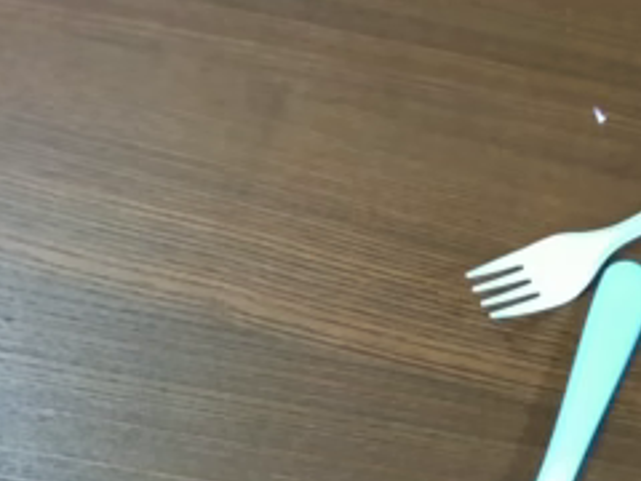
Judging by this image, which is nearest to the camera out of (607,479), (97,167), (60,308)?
(607,479)

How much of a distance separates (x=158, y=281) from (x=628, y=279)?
17.6 cm

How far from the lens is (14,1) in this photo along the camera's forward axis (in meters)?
0.375

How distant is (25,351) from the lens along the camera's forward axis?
0.319m

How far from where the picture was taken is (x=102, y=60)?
366 mm

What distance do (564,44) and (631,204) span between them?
79 mm

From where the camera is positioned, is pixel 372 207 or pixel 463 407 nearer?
pixel 463 407

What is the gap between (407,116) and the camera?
35.8cm

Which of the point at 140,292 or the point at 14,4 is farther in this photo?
the point at 14,4

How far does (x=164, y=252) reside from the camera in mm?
333

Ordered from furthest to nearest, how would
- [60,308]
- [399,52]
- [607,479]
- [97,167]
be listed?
1. [399,52]
2. [97,167]
3. [60,308]
4. [607,479]

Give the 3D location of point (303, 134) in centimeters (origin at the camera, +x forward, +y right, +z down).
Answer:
(35.4, -0.5, -4.1)

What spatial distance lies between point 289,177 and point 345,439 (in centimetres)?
10.4

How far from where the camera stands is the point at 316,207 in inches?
13.45

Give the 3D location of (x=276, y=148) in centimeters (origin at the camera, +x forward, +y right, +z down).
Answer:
(35.1, -1.6, -3.5)

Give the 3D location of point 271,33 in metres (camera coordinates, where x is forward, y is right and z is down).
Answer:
(0.372, -0.018, -0.084)

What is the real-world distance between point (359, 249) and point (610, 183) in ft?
0.355

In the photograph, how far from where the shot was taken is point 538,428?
306mm

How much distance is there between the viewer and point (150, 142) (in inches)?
13.84

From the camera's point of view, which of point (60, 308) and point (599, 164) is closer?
point (60, 308)

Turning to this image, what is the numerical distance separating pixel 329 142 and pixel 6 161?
0.118m

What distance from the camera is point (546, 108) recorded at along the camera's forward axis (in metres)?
0.361

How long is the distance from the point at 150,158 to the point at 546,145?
156 millimetres
